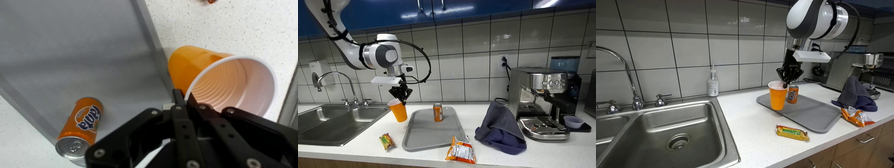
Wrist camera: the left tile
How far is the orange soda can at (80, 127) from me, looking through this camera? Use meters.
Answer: 0.270
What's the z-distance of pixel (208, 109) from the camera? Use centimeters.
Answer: 12.4
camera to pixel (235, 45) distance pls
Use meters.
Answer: 0.313
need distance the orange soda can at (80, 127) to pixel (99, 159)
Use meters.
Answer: 0.212
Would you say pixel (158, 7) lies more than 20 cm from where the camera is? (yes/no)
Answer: Yes.
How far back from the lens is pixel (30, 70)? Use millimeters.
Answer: 307
